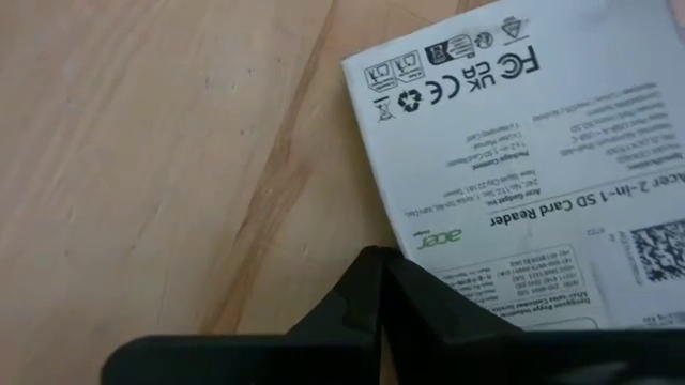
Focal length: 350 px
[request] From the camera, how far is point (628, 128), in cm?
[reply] Approximately 8.0 centimetres
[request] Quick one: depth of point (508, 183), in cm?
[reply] Approximately 8.6 centimetres
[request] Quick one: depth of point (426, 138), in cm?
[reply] Approximately 9.2 centimetres
